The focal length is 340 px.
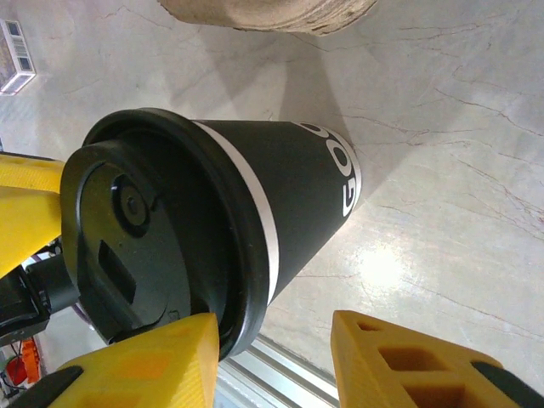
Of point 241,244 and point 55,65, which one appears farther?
point 55,65

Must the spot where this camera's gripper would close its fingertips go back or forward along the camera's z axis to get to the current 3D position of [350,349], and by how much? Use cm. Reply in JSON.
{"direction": "back", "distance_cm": 2.0}

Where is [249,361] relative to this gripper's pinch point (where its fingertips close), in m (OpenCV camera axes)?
(-0.017, 0.099, 0.191)

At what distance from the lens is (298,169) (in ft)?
0.383

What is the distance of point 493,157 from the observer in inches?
5.58

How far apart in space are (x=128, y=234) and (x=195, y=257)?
0.026 m

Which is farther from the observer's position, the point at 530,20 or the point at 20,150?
the point at 20,150

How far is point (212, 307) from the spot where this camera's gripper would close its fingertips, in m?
0.019

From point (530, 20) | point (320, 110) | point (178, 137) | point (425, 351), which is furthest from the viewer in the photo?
point (320, 110)

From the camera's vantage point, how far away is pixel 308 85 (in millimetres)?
184

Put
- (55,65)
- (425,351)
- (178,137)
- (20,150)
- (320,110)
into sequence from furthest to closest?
(20,150) → (55,65) → (320,110) → (178,137) → (425,351)

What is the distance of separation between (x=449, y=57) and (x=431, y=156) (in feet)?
0.142

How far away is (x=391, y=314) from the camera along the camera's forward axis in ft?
0.627

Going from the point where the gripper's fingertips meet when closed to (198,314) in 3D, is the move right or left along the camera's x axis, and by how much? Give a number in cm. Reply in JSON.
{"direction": "left", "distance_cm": 2.0}

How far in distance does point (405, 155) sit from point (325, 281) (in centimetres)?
9.4

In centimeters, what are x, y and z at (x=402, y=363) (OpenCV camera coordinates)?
(2.9, 3.5, 7.2)

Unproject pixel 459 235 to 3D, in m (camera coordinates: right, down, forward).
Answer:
(0.091, 0.014, 0.158)

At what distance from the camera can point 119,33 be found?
27.1 cm

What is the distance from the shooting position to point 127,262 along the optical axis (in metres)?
0.103

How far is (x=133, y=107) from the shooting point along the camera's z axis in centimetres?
28.6

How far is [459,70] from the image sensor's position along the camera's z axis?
141 mm

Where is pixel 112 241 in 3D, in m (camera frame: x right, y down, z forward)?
(-0.049, 0.012, 0.105)

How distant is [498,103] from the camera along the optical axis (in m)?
0.136

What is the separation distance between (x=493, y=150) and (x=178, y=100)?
0.667 ft

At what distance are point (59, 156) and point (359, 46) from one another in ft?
1.269

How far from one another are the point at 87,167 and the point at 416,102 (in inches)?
5.49

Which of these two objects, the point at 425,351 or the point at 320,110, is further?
the point at 320,110
